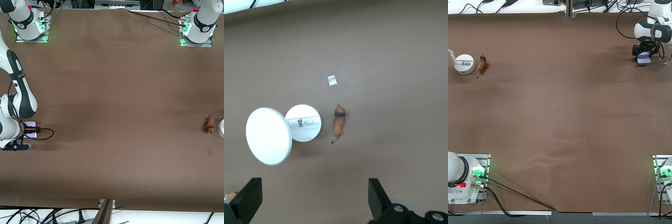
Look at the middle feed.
Prompt: how far to the stand @ (304, 122) from the fingertips
A) 42 centimetres
B) 22 centimetres
Response: A) 42 centimetres

Prompt: how much sideways and how much vertical for the gripper to target the lion statue @ (340, 122)
A) right: 5 centimetres, then up: 0 centimetres
B) left: 5 centimetres, then up: 0 centimetres
Response: A) right: 5 centimetres, then up: 0 centimetres

Prompt: Is the gripper going to be short of the lion statue @ (340, 122) even after moving 20 centimetres in the direction it points?
A) No
B) Yes
Response: B) Yes

